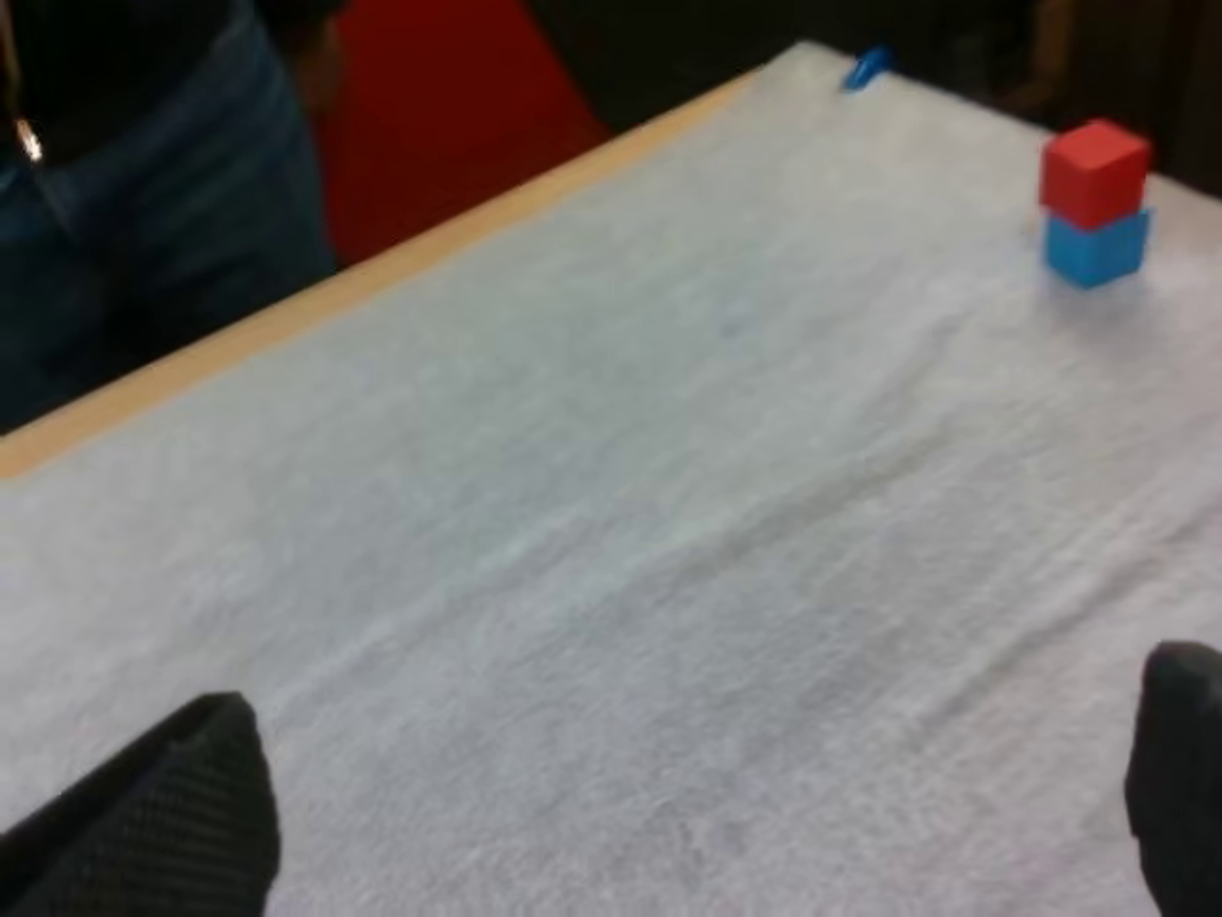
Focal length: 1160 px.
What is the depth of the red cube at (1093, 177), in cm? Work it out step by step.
Real size: about 6.0 cm
Endpoints: (1082, 227), (1106, 121)
Size in pixels = sqrt((1106 - 1082)^2 + (227 - 121)^2) = 109 px
Distance = focal length * real size / size in pixels = 1160 * 6.0 / 109 = 63.9 cm
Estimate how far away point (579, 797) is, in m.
0.467
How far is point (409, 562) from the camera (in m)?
0.569
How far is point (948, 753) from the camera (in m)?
0.463
